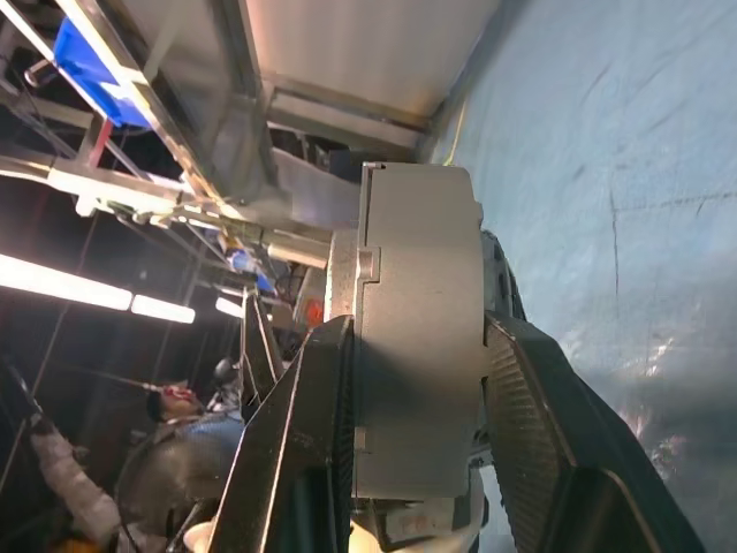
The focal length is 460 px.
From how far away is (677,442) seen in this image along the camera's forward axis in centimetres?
16.2

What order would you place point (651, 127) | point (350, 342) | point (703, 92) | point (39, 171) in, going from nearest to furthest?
point (350, 342)
point (703, 92)
point (651, 127)
point (39, 171)

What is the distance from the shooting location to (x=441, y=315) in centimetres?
9.1

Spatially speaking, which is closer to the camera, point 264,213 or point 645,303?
point 645,303

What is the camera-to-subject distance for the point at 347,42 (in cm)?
80.8

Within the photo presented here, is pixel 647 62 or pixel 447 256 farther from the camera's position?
pixel 647 62

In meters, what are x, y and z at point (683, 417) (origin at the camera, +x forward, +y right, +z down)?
(0.162, 0.114, 0.050)

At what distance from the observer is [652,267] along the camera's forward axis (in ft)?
0.653

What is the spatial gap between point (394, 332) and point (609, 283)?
17.9 cm

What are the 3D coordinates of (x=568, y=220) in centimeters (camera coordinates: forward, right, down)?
(28.3, 12.6, -3.7)

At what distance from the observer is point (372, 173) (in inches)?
4.33

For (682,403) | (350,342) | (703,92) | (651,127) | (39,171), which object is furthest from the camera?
(39,171)

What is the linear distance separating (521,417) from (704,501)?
0.401 ft

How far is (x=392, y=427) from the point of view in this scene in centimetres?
9.3

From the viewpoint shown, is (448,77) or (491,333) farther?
(448,77)

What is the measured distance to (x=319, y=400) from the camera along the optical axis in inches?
2.74

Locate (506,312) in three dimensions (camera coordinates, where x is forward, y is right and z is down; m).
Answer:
(0.107, 0.033, 0.008)

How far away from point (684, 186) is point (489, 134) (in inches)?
13.84

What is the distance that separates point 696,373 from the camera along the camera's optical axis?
0.533 ft

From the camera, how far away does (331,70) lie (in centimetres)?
87.7

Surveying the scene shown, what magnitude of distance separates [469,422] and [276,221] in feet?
2.952

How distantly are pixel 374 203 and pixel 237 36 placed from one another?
32.62 inches

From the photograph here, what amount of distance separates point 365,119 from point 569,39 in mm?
648
